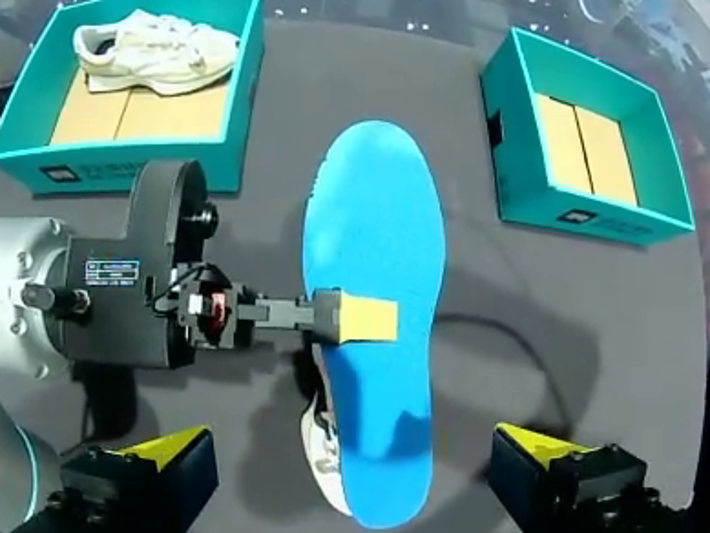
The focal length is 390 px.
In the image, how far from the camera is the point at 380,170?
0.24 meters

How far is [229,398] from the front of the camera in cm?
46.6

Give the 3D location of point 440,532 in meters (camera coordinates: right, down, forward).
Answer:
(0.130, 0.389, 0.464)

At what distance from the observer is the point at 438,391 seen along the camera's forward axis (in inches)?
20.08

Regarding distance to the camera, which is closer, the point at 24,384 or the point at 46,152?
the point at 46,152

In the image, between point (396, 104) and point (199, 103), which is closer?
point (199, 103)

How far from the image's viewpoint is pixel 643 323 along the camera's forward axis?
0.59 meters

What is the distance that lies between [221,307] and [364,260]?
0.278ft

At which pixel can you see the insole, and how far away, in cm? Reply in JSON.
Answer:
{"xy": [378, 221], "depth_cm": 22.8}

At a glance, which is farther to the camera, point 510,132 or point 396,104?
point 396,104

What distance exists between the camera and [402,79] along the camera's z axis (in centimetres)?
61.1

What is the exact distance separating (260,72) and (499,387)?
2.050 feet

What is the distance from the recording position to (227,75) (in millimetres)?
557

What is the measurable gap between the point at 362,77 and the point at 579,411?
667 millimetres

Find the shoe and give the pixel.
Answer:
[329, 446]

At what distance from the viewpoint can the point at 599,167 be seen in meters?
0.64

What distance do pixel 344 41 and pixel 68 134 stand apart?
0.51 m

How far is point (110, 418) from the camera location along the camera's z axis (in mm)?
429

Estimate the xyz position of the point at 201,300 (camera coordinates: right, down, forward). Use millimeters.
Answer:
(-64, 13, 151)
